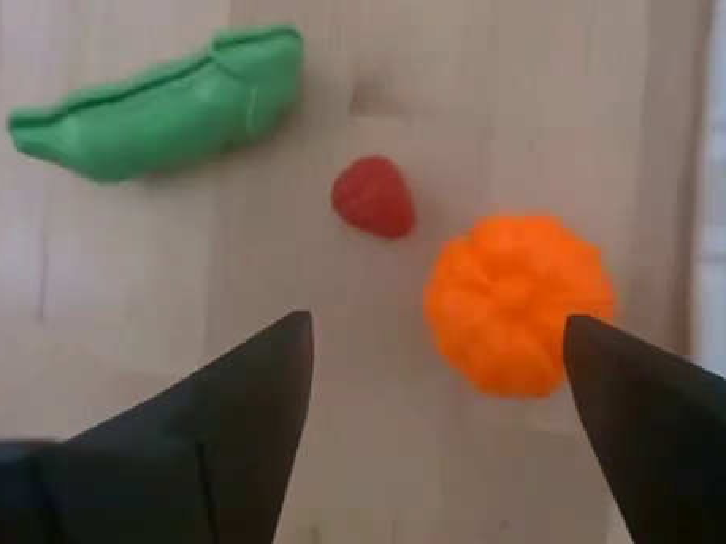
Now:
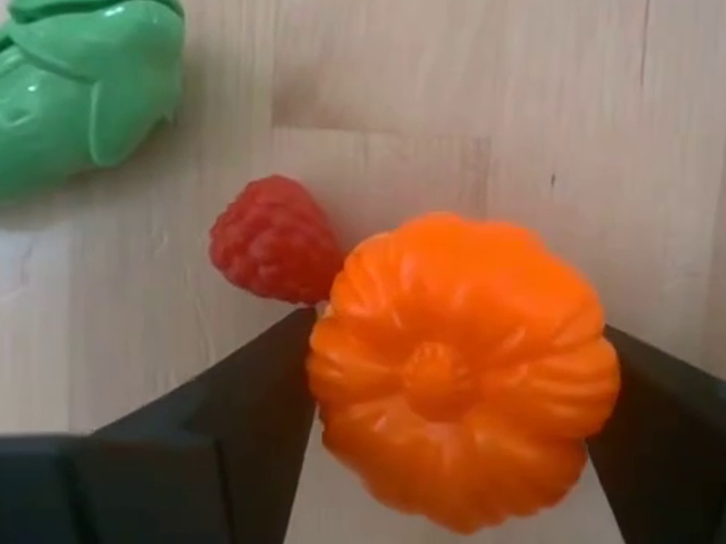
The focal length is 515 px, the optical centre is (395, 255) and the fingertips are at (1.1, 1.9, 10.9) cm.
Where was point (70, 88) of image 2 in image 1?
[241, 87]
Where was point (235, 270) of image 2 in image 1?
[347, 213]
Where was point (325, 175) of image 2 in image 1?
[389, 148]
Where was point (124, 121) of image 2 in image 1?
[266, 108]
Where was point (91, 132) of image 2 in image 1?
[248, 115]
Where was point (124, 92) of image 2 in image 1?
[269, 90]
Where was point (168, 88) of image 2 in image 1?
[293, 87]
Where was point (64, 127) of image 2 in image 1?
[234, 112]
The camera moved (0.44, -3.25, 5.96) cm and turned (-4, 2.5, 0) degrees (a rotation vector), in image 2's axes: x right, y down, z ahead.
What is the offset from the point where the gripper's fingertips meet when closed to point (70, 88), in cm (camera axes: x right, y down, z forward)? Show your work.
Match in image 1: (241, 87)
Lens distortion: small
Without the rotation = (241, 87) rotated by (4, -2.5, 0) degrees = (212, 43)
Shift in x = 212 - 70 = 142 px
Pixels from centre = 212 - 395 = -183 px
Depth = (focal length * move right - pixels from centre * move ahead) / shift = (515 * 0.44 - (-183) * 5.96) / 142 = (226.6 - (-1090.68)) / 142 = 1317.28 / 142 = 9.3 cm
Right of the camera ≈ -6.0 cm
Down from the camera ≈ -3.1 cm
Offset = (right, down, depth) - fingertips = (-6.0, -3.1, 9.3) - (1.1, 1.9, 10.9) = (-7.1, -5.0, -1.6) cm
Between the fingers? no
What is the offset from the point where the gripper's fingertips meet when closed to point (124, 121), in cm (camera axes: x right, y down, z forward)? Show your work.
Match in image 1: (266, 108)
Lens distortion: small
Without the rotation = (266, 108) rotated by (4, -2.5, 0) degrees = (239, 66)
Shift in x = 239 - 124 = 115 px
Pixels from centre = 239 - 395 = -156 px
Depth = (focal length * move right - pixels from centre * move ahead) / shift = (515 * 0.44 - (-156) * 5.96) / 115 = (226.6 - (-929.76)) / 115 = 1156.36 / 115 = 10.1 cm
Right of the camera = (x - centre x) * depth / focal length = (124 - 395) * 10.1 / 515 = -5.3 cm
Down from the camera = (y - centre y) * depth / focal length = (121 - 255) * 10.1 / 515 = -2.6 cm
Offset = (right, down, depth) - fingertips = (-5.3, -2.6, 10.1) - (1.1, 1.9, 10.9) = (-6.4, -4.5, -0.8) cm
Between the fingers? no
